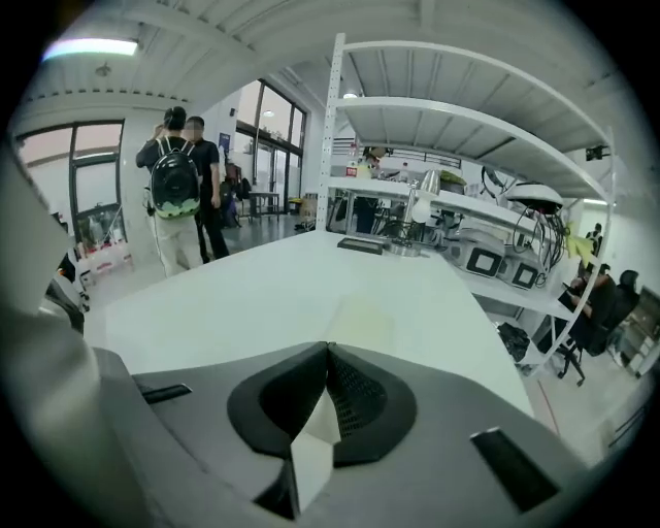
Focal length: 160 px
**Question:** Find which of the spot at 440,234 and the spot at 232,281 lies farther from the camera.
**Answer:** The spot at 440,234

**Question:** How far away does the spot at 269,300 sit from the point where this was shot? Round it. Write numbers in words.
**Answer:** Twenty-two centimetres

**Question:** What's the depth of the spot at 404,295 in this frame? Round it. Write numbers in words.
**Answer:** Twenty-seven centimetres

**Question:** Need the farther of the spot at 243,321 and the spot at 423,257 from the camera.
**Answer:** The spot at 423,257

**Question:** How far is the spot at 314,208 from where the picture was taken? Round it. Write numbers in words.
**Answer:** Four hundred fifty-six centimetres

